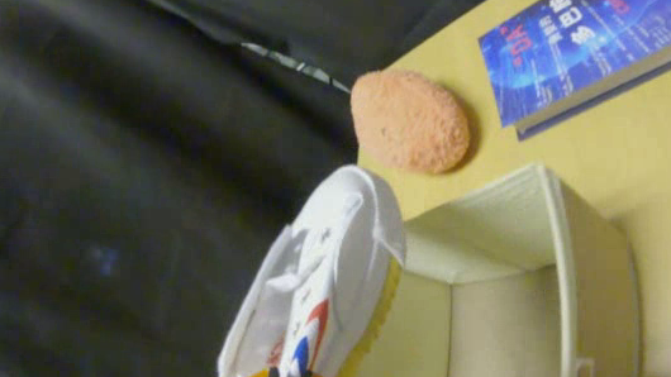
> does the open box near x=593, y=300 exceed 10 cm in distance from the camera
Yes
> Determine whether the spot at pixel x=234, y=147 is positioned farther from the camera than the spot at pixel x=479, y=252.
Yes
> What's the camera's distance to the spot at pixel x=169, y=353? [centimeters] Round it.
56 cm
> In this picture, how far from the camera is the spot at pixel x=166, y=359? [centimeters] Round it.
56 cm
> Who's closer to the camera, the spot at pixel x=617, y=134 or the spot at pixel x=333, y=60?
The spot at pixel x=617, y=134
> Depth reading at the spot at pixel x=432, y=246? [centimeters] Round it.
33 cm
